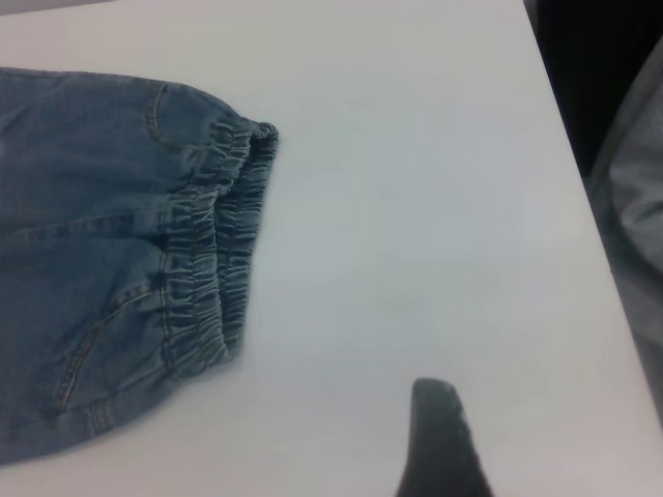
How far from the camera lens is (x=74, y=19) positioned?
2.269 feet

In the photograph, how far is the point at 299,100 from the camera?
585 millimetres

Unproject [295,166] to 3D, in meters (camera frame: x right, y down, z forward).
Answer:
(-0.026, -0.077, 0.541)

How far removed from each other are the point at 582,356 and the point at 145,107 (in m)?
0.416

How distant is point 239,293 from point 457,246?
16.8 centimetres

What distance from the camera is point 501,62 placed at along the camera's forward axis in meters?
0.584

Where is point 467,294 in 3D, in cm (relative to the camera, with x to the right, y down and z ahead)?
(10.2, 2.9, 45.6)

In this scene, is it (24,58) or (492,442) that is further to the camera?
(24,58)

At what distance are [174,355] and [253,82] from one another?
294 millimetres

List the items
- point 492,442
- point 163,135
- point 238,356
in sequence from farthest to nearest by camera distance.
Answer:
point 163,135 > point 238,356 > point 492,442

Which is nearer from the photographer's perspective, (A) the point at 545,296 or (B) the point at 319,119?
(A) the point at 545,296

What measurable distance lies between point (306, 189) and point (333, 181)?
2.4cm

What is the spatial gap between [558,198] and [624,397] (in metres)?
0.162

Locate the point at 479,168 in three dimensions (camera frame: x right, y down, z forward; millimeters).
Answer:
(125, -71, 519)

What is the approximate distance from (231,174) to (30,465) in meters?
0.256

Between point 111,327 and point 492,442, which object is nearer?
point 492,442

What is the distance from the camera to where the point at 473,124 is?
0.546m

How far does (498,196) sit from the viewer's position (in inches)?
19.74

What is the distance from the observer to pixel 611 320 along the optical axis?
0.435 meters

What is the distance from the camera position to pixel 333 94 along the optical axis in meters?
0.585

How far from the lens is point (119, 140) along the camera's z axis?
55.2 cm

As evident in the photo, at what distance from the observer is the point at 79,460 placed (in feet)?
1.374

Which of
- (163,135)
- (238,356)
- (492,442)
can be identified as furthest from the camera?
(163,135)
